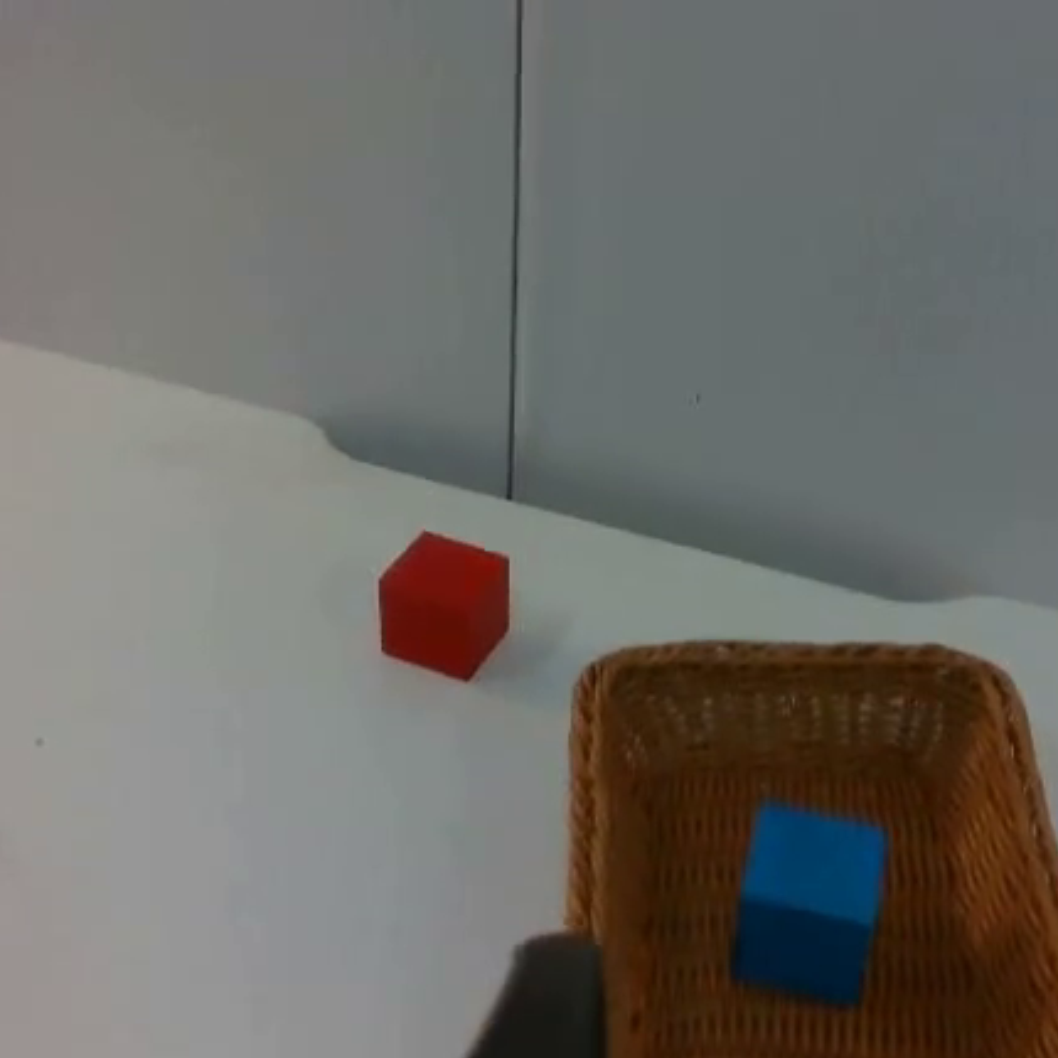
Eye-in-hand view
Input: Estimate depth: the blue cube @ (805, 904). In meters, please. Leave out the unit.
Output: 0.552
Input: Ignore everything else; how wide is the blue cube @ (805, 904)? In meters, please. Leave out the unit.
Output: 0.050
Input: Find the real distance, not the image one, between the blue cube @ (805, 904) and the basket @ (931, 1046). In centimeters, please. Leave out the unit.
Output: 7.8
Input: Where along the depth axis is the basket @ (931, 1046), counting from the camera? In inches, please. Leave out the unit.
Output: 22.5
